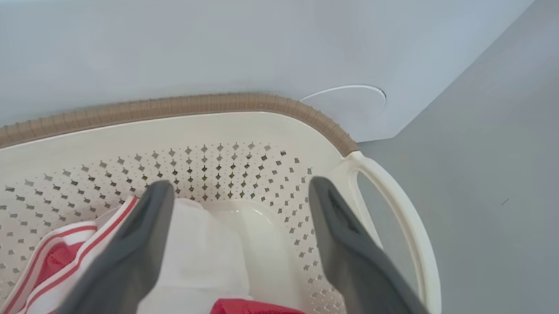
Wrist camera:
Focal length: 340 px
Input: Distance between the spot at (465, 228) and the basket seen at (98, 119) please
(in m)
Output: 0.390m
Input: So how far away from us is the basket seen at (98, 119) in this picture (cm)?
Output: 20.8cm
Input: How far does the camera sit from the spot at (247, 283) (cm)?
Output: 28.7cm
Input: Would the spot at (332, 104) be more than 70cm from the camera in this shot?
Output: no
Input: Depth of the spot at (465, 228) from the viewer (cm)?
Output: 40.1cm
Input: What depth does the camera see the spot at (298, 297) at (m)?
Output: 0.317m
